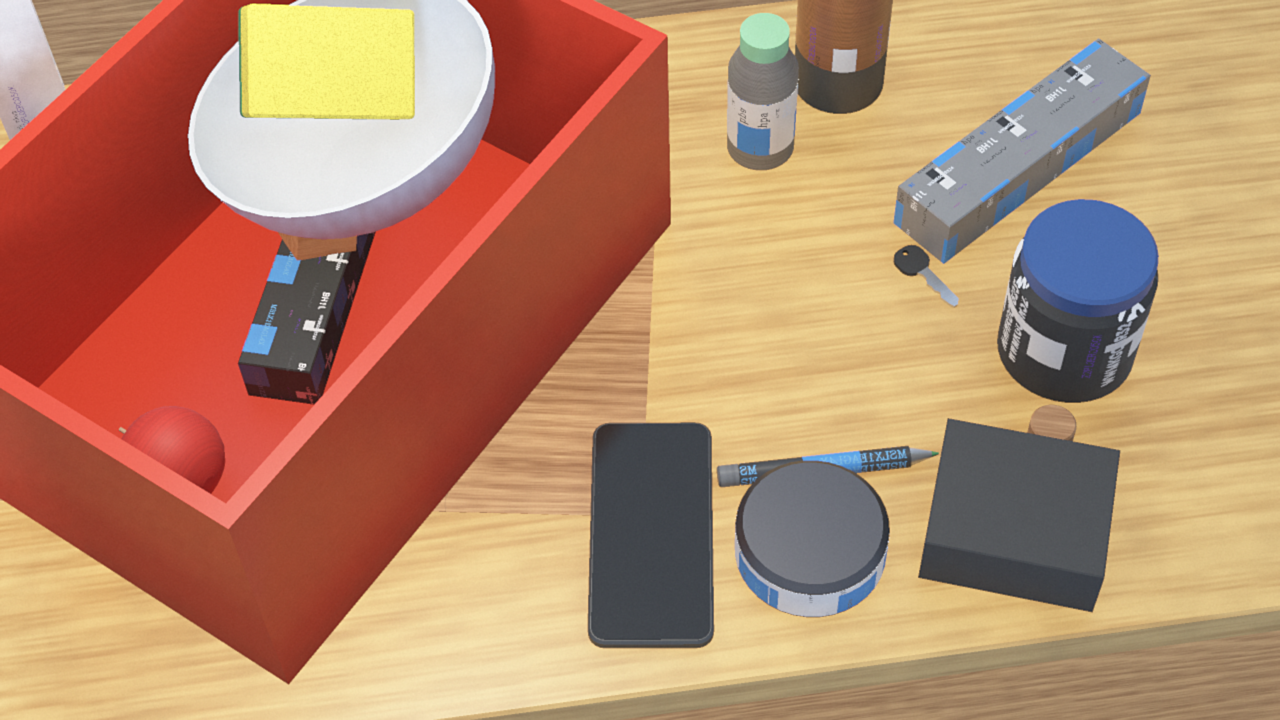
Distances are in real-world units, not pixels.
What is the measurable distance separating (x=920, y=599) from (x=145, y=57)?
0.535m

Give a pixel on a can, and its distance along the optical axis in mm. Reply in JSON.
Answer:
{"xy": [811, 538], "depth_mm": 1094}

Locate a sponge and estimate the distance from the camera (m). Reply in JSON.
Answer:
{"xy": [326, 62], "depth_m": 1.139}

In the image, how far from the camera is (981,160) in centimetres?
123.9

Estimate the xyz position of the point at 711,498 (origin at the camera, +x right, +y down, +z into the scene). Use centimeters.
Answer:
(4.1, 7.9, 114.2)

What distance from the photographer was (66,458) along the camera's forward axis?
102.2 centimetres

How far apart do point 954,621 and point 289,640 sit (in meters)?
0.361

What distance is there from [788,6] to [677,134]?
138 millimetres

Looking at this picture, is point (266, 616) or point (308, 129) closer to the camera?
point (266, 616)

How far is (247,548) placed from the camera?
38.41 inches

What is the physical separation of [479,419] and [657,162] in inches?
7.51

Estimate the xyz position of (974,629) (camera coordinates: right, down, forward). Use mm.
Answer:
(184, 148, 1099)

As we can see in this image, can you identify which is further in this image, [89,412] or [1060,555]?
[89,412]

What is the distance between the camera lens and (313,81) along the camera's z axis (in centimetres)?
113.7

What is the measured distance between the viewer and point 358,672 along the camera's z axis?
1.093 meters

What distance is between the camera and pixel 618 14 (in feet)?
3.726

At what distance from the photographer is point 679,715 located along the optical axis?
2.067 m

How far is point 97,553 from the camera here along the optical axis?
112.3 centimetres

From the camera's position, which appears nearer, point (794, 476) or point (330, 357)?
point (794, 476)
